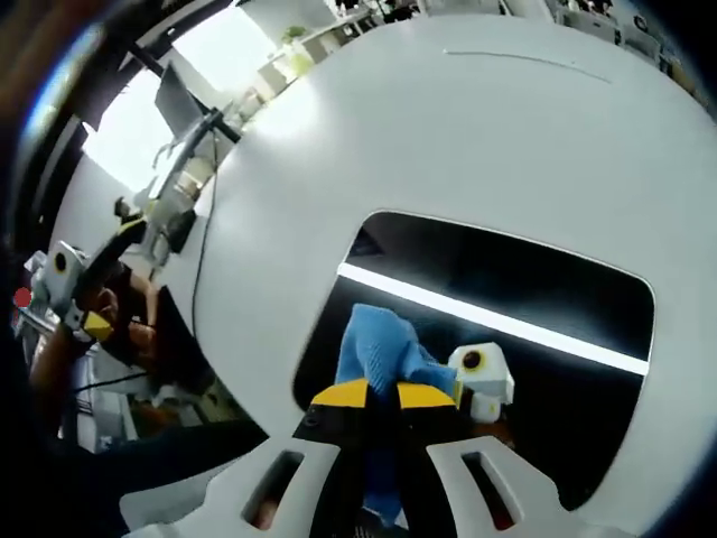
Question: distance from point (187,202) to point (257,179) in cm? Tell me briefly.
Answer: About 165.7 cm apart.

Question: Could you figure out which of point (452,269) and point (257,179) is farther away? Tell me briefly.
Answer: Looks like point (257,179).

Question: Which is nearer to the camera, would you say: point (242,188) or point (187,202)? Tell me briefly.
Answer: Point (242,188) is closest.

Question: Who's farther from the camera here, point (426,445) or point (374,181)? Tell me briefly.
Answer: point (374,181)

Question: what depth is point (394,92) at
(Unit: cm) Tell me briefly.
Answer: I'd say 25.1 cm.

